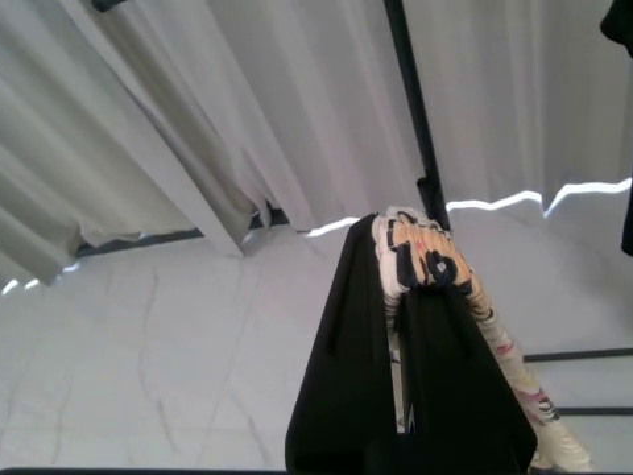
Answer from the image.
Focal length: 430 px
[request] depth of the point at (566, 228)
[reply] Around 1.39 metres
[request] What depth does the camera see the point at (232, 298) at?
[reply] Around 1.72 metres
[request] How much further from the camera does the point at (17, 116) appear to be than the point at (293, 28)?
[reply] Around 0.47 metres
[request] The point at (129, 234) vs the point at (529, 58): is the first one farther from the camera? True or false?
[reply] True
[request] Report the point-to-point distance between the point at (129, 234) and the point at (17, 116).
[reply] Around 0.67 metres
